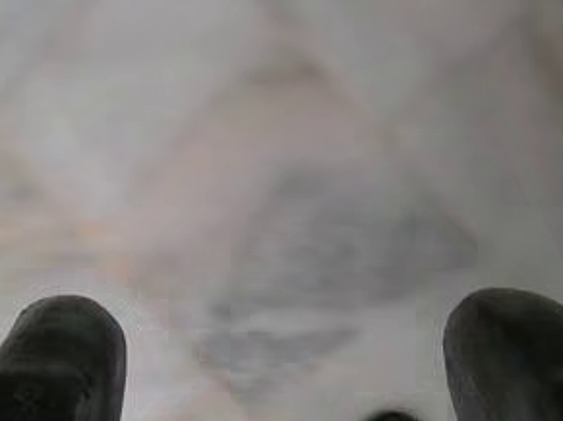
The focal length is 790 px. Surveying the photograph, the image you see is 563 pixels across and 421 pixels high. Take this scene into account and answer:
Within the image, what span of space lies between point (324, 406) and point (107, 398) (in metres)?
0.589

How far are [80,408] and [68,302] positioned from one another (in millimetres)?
28

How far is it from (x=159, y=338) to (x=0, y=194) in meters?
0.188

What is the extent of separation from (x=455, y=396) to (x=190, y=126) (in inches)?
23.87

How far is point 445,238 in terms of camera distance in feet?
2.248

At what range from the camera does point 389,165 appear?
698mm

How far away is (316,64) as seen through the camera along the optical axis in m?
0.721

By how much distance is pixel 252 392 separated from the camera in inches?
25.51

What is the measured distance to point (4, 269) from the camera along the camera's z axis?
0.662 metres

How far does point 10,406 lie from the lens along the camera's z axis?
66 millimetres

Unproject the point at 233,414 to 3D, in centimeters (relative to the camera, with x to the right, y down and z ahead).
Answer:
(-4.0, 16.7, 64.4)

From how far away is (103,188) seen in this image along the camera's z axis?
0.679 metres

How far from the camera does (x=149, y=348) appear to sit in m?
0.652

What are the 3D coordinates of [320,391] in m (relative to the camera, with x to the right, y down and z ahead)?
(0.031, 0.149, 0.650)

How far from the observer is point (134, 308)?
0.658 m

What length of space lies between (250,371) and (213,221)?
0.130 metres

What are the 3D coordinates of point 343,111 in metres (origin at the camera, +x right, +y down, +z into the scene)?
(0.052, -0.085, 0.709)
